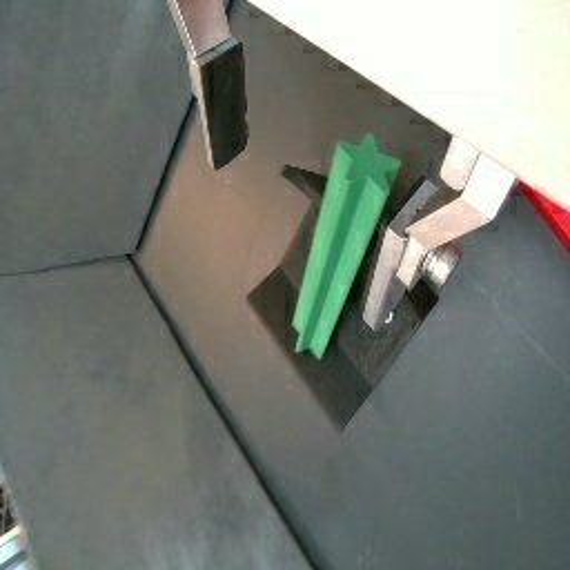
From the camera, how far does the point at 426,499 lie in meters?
0.283

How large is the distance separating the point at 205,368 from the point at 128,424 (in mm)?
95

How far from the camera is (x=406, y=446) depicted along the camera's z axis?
0.947 ft

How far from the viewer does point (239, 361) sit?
0.377m

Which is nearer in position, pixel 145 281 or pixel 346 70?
pixel 346 70

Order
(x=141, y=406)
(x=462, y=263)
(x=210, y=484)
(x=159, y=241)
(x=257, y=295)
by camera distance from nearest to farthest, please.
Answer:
(x=462, y=263) < (x=257, y=295) < (x=210, y=484) < (x=141, y=406) < (x=159, y=241)

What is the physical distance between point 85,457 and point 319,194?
0.327 m

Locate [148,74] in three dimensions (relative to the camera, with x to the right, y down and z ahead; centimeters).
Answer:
(-13.6, -16.5, 36.0)

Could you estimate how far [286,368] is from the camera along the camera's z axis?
1.132 feet

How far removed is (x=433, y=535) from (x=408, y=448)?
5.6 cm

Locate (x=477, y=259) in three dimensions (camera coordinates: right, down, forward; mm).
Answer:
(144, -14, 250)

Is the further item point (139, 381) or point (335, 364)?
point (139, 381)

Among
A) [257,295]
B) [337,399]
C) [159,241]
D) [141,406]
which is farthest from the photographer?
[159,241]

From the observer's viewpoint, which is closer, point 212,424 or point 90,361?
point 212,424

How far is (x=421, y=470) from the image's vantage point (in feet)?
0.930

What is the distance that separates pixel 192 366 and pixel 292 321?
0.163 meters

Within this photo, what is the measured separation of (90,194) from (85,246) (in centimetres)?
5.6

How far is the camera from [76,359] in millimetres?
408

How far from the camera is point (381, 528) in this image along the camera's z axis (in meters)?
0.306

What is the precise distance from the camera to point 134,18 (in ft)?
1.110

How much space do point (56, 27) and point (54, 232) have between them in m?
0.178

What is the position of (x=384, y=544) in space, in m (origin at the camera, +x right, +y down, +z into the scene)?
(0.094, 0.173, 0.306)

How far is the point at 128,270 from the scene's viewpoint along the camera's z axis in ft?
1.473
